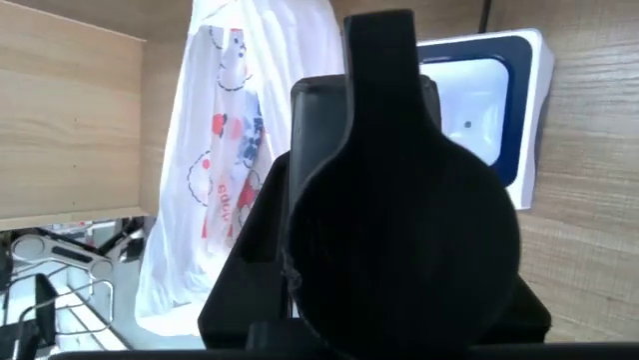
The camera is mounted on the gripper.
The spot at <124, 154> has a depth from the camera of 611 millimetres.
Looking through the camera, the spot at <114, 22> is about 541 millimetres away.
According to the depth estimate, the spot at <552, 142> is 221 millimetres from the camera.
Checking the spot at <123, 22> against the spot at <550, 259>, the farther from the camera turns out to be the spot at <123, 22>.
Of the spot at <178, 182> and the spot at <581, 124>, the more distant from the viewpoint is the spot at <178, 182>.
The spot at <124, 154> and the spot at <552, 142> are 654 millimetres apart.
